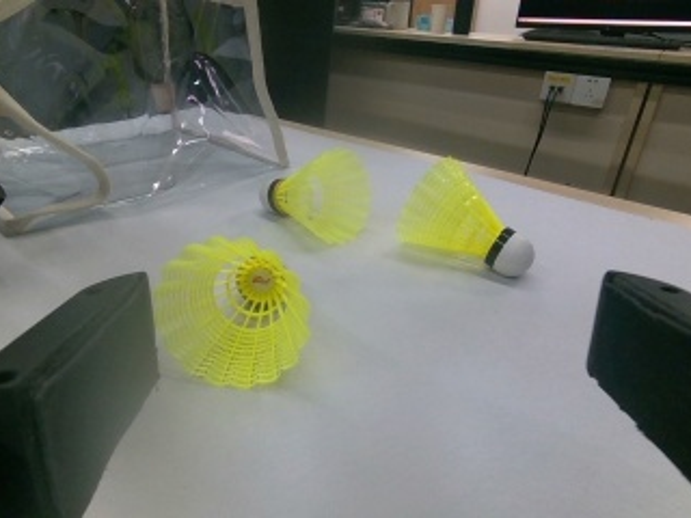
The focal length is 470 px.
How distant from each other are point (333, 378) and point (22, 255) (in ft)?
0.709

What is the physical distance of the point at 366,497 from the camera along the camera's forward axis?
15.6cm

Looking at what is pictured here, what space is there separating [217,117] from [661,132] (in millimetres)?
1349

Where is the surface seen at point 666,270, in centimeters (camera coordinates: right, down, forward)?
(21.0, 0.8, 31.2)

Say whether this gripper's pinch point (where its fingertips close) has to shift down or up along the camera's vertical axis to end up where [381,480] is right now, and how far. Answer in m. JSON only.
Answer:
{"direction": "down", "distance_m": 0.070}

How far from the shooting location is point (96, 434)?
65 mm

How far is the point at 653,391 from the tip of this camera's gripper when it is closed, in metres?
0.059

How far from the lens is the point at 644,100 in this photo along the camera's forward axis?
50.93 inches

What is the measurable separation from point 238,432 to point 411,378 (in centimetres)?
7.8

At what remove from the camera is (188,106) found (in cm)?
38.8

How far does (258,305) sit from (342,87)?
1707mm

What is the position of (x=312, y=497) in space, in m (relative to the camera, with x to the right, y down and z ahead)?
(-0.011, 0.079, 0.154)

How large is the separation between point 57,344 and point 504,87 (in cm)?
161.2

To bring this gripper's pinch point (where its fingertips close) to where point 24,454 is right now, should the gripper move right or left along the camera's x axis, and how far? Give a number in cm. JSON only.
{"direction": "left", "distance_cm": 4.2}

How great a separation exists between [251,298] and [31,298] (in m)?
0.121

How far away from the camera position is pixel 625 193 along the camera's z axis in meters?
1.409

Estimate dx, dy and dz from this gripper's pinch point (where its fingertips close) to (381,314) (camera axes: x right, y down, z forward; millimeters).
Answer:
(14, 23, 139)

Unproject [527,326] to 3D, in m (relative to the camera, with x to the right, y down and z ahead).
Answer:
(0.095, 0.035, 0.247)

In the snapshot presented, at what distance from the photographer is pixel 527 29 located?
67.06 inches

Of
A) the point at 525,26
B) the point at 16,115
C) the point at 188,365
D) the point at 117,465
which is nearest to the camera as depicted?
the point at 117,465

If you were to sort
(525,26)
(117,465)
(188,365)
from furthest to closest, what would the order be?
(525,26) > (188,365) > (117,465)

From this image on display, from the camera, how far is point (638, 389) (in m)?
0.081

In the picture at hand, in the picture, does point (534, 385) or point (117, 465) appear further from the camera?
point (534, 385)

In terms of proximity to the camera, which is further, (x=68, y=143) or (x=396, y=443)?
(x=68, y=143)

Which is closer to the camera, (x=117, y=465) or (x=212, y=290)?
(x=117, y=465)

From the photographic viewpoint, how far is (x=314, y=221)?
0.341 meters

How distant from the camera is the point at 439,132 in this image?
5.422 ft
